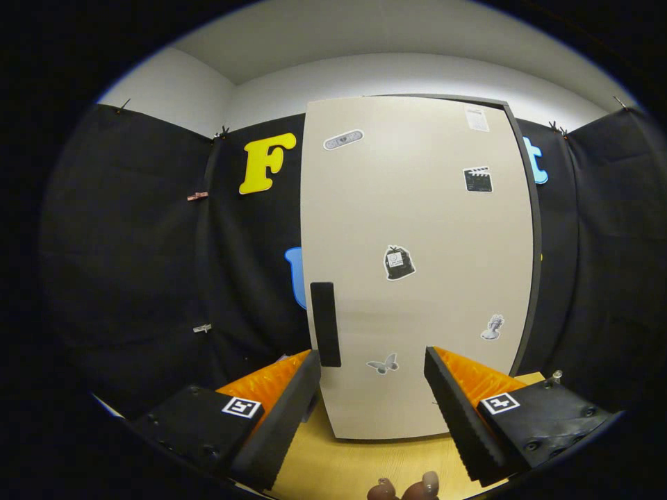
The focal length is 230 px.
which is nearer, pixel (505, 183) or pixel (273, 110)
pixel (505, 183)
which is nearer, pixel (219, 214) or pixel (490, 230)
pixel (490, 230)
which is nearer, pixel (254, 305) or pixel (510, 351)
pixel (510, 351)
